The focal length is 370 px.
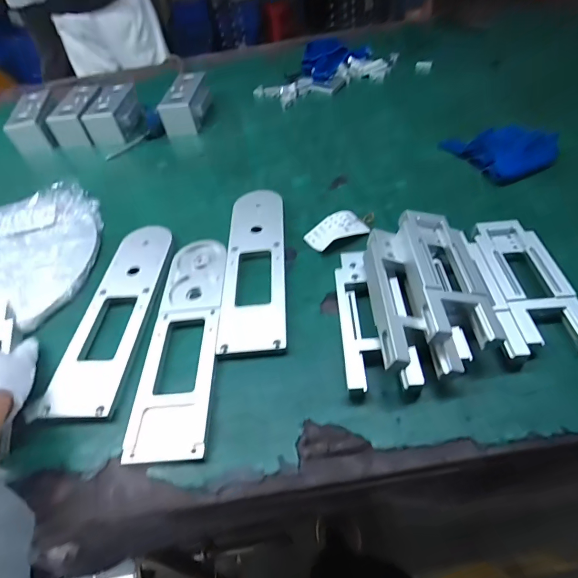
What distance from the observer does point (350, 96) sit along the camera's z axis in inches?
31.37

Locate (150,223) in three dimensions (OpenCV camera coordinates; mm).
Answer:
(-223, -106, 603)

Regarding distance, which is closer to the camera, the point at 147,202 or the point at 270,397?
the point at 270,397

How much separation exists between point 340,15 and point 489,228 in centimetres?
202.9

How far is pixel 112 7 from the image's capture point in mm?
1156

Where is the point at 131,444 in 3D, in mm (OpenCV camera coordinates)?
(-152, 150, 360)

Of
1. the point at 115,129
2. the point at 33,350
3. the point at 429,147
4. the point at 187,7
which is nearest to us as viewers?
the point at 33,350

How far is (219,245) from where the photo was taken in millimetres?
535

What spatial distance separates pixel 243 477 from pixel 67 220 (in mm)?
496

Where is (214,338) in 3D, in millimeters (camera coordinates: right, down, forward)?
(-86, 57, 431)

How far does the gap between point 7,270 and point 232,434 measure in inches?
16.84

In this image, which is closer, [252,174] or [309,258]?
[309,258]

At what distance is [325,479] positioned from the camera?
0.336m

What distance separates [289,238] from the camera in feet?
1.765

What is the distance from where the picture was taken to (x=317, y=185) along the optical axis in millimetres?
619

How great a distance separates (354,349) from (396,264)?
0.391ft

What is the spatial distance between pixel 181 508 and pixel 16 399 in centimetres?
19.0

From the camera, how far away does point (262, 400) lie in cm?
38.6

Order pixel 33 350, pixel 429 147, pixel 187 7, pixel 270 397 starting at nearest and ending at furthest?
pixel 270 397 → pixel 33 350 → pixel 429 147 → pixel 187 7

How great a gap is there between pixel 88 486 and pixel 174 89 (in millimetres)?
742

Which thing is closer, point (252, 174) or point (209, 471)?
point (209, 471)

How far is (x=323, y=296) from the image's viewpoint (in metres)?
0.473

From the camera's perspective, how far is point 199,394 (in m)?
0.381
